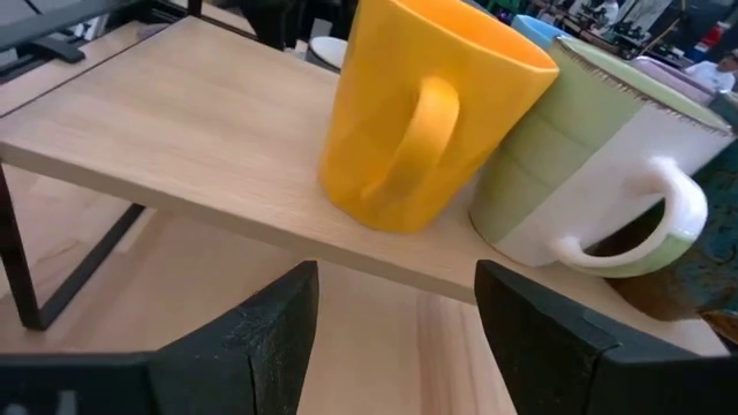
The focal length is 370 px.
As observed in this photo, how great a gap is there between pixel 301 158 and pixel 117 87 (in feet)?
0.338

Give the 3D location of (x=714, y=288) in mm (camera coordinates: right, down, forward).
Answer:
(173, 39, 182)

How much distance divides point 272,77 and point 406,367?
248mm

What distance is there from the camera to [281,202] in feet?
0.590

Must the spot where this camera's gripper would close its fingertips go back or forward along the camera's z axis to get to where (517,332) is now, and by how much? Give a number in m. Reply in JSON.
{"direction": "back", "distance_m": 0.027}

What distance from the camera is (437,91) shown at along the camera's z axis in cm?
12.2

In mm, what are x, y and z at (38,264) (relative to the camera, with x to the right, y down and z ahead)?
(-226, 38, 254)

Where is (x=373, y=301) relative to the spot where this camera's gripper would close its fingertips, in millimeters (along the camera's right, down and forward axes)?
(-4, 66, 234)

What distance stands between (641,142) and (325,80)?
221 millimetres

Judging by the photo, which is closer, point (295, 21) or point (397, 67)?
point (397, 67)

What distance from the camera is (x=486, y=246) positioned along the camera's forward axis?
0.215m

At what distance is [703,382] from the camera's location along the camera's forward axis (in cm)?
4.2

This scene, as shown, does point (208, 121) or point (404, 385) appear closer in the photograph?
point (208, 121)

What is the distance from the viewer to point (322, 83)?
0.954 feet

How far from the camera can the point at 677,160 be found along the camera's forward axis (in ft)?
0.483

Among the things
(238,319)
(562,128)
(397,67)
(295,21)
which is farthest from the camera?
(295,21)

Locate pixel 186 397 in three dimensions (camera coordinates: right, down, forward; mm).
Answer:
(-20, 21, 41)

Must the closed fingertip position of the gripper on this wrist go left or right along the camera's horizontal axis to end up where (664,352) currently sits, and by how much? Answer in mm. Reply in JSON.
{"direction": "right", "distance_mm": 35}

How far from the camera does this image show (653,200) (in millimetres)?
162

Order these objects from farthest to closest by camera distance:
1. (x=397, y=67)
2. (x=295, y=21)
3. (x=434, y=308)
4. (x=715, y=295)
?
(x=295, y=21) > (x=434, y=308) > (x=715, y=295) > (x=397, y=67)

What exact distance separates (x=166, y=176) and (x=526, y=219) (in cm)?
17.2

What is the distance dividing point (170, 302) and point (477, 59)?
260 mm

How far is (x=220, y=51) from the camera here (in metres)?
0.267

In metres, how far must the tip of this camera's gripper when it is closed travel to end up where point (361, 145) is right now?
0.067

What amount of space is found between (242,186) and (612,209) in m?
0.172

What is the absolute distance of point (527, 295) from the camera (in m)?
0.080

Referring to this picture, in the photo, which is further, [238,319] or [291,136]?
[291,136]
